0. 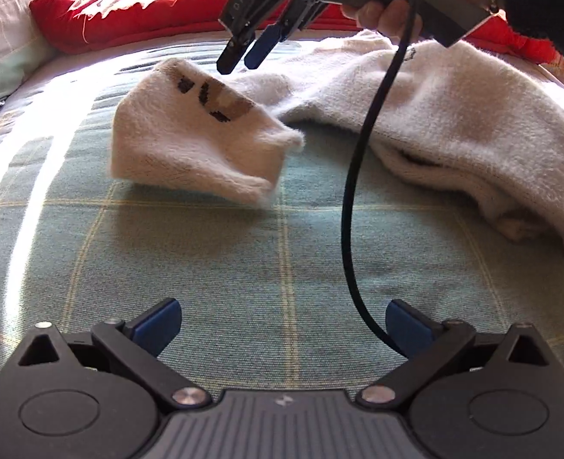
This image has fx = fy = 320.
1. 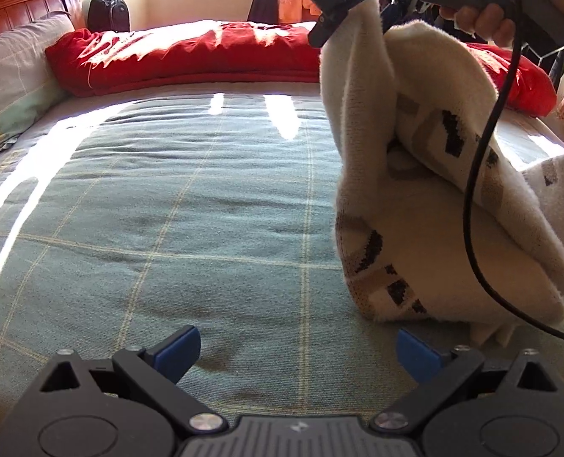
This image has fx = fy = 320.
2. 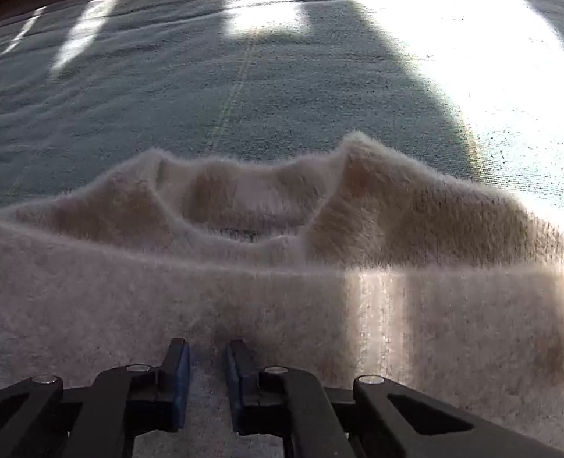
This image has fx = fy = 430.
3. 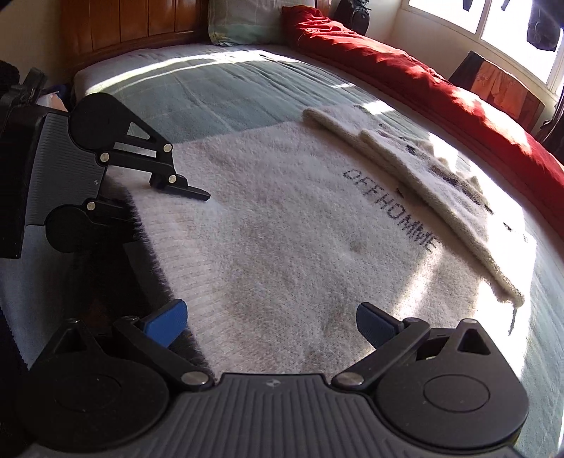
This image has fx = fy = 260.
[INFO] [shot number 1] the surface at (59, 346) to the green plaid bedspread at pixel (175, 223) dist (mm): 186
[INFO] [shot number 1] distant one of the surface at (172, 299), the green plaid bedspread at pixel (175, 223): green plaid bedspread at pixel (175, 223)
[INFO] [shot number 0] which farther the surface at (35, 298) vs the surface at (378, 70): surface at (378, 70)
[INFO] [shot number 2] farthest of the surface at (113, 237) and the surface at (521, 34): surface at (521, 34)
